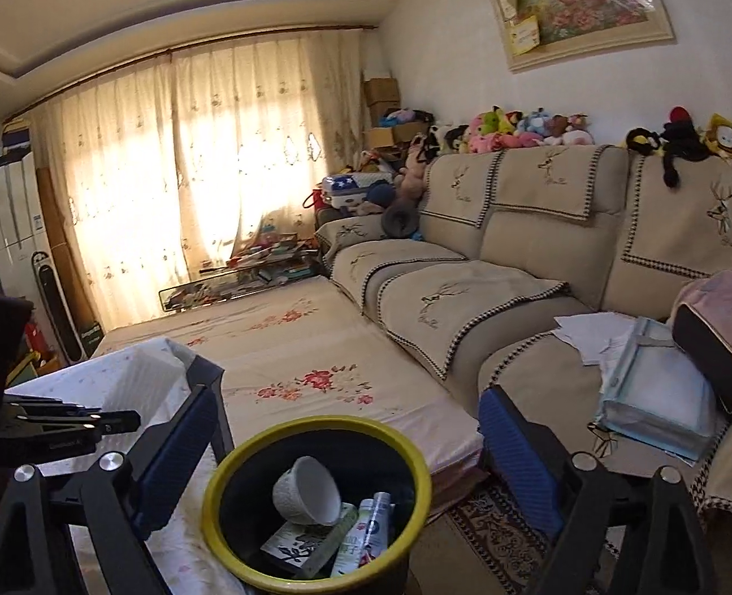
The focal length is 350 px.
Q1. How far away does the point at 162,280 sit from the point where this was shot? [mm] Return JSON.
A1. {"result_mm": 2564}

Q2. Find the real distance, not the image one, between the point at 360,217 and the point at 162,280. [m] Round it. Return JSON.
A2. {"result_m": 1.74}

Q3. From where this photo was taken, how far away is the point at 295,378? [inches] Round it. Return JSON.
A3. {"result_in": 53}

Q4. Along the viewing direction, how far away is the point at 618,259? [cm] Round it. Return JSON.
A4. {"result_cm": 94}

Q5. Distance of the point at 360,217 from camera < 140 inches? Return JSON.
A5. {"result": true}

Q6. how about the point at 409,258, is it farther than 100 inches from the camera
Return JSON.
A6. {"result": false}

